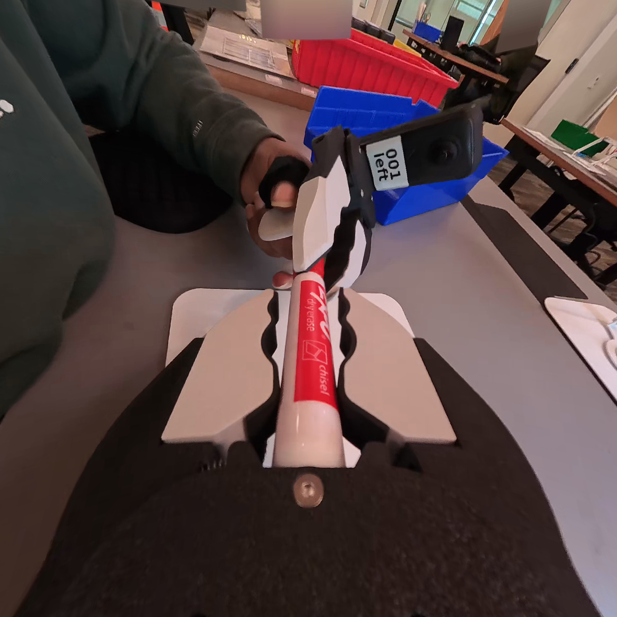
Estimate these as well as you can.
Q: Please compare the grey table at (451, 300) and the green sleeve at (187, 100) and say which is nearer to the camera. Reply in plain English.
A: The nearer one is the green sleeve.
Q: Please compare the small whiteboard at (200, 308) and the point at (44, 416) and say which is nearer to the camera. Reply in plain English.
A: The nearer one is the point at (44, 416).
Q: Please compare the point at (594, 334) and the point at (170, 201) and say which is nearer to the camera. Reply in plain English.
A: The nearer one is the point at (170, 201).
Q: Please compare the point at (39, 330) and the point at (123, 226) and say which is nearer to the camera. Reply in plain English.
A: The nearer one is the point at (39, 330).
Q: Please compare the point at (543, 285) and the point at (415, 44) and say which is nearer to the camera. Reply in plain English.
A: The nearer one is the point at (543, 285).
